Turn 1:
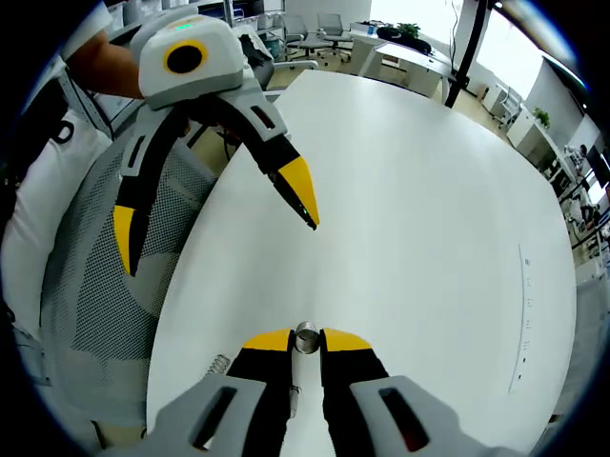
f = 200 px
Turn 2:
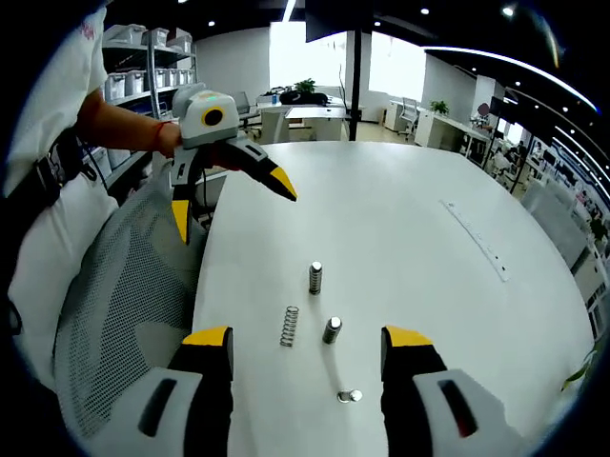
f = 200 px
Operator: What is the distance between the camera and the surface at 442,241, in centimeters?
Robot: Roughly 34.9 cm
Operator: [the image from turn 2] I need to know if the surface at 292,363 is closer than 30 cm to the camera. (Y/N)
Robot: Y
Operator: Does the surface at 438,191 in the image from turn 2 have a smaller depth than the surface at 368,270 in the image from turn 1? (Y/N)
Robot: N
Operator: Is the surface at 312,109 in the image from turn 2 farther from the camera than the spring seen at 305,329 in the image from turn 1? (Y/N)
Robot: Y
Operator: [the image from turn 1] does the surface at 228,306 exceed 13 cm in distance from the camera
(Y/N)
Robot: Y
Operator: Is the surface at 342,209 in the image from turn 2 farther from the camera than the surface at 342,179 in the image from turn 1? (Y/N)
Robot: Y
